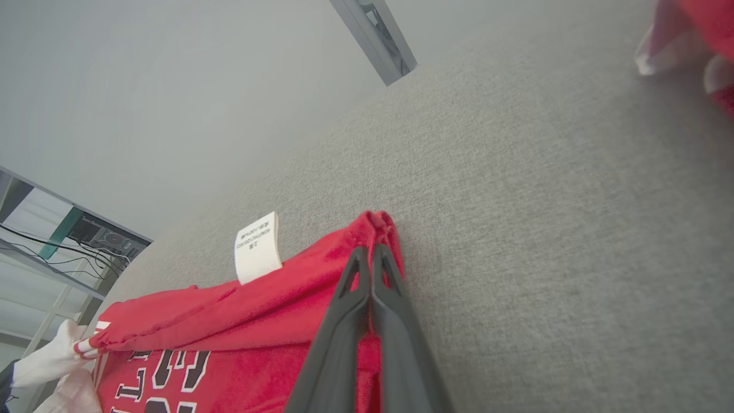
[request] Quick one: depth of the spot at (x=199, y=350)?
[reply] 18.4cm.
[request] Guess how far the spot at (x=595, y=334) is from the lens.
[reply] 7.7cm.
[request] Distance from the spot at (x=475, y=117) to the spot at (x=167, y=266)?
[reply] 39.9cm.
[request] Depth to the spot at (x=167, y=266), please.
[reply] 36.6cm.
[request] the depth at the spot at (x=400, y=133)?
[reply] 19.8cm.
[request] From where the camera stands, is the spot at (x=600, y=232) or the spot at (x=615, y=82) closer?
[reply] The spot at (x=600, y=232).
